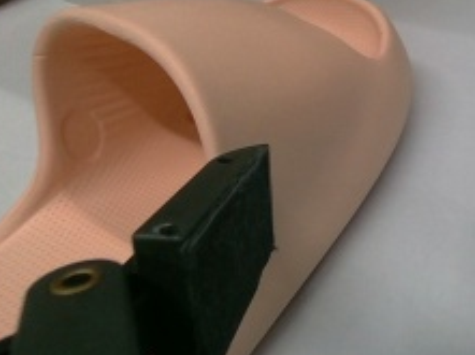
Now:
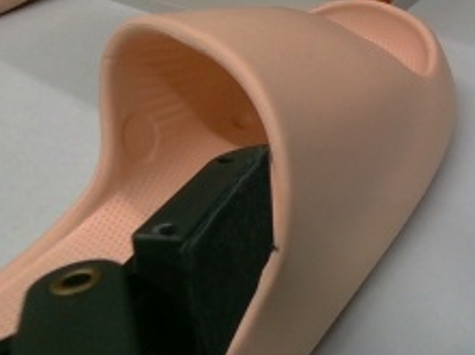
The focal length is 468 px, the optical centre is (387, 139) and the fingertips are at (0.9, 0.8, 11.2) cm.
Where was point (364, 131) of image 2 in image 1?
[307, 116]
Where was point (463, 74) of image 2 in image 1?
[420, 55]
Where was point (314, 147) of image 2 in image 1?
[249, 134]
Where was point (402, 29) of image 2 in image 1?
[355, 13]
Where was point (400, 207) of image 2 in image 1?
[354, 190]
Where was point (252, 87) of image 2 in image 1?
[180, 76]
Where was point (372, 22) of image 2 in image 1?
[324, 8]
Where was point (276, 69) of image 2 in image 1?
[209, 58]
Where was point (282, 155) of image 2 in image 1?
[211, 143]
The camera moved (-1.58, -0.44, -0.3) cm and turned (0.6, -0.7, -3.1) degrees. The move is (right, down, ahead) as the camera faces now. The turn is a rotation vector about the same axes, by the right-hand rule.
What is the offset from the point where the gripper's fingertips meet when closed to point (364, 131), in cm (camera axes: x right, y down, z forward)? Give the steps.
In image 1: (307, 116)
Lens distortion: small
With the camera's turn undone = (307, 116) rotated by (-0.6, 0.7, 3.1) degrees = (314, 117)
Parallax in x = 314 - 364 = -50 px
Pixels from centre = 314 - 387 = -73 px
Depth = (focal length × move right - pixels from centre × move ahead) / parallax = (468 × (-1.58) - (-73) × (-0.3)) / (-50) = (-739.44 - 21.9) / (-50) = -761.34 / (-50) = 15.2 cm
Right of the camera = (x - centre x) × depth / focal length = (364 - 387) × 15.2 / 468 = -0.7 cm
Down from the camera = (y - centre y) × depth / focal length = (131 - 139) × 15.2 / 468 = -0.3 cm
Offset = (right, down, depth) - fingertips = (-0.7, -0.3, 15.2) - (0.9, 0.8, 11.2) = (-1.6, -1.1, 4.0) cm
Between the fingers? no
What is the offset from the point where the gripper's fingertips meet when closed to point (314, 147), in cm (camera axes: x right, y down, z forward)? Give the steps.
In image 1: (249, 134)
Lens distortion: small
With the camera's turn undone = (249, 134) rotated by (-0.6, 0.7, 3.1) degrees = (256, 132)
Parallax in x = 256 - 314 = -58 px
Pixels from centre = 256 - 387 = -131 px
Depth = (focal length × move right - pixels from centre × move ahead) / parallax = (468 × (-1.58) - (-131) × (-0.3)) / (-58) = (-739.44 - 39.3) / (-58) = -778.74 / (-58) = 13.4 cm
Right of the camera = (x - centre x) × depth / focal length = (314 - 387) × 13.4 / 468 = -2.1 cm
Down from the camera = (y - centre y) × depth / focal length = (147 - 139) × 13.4 / 468 = 0.2 cm
Offset = (right, down, depth) - fingertips = (-2.1, 0.2, 13.4) - (0.9, 0.8, 11.2) = (-3.0, -0.6, 2.2) cm
Between the fingers? no
